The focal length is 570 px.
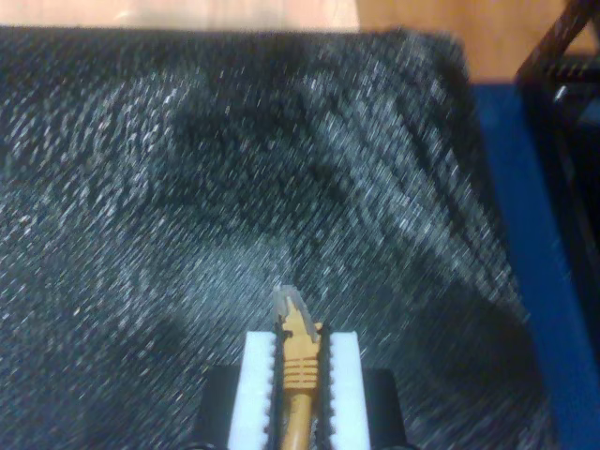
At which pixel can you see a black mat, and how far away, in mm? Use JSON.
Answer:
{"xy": [206, 187], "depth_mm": 484}

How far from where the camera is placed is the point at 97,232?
459mm

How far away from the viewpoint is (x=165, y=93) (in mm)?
506

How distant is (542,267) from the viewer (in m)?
0.555

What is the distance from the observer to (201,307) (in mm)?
452

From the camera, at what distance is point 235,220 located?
47.8 centimetres

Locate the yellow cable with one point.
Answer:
[300,375]

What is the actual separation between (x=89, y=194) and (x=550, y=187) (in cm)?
43.8

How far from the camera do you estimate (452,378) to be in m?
0.460

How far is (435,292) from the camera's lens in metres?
0.484

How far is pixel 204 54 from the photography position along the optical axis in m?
0.523

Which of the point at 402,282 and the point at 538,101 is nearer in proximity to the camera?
the point at 402,282

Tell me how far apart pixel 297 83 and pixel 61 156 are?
21.4 cm

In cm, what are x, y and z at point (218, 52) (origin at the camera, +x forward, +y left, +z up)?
(52.6, 8.1, 15.6)

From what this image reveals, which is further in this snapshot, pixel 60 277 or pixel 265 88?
pixel 265 88

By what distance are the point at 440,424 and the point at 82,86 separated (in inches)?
16.04

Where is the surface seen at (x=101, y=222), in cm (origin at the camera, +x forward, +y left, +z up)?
(46.1, 16.5, 0.0)

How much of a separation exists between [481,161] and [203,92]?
26.1cm

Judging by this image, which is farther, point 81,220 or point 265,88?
point 265,88
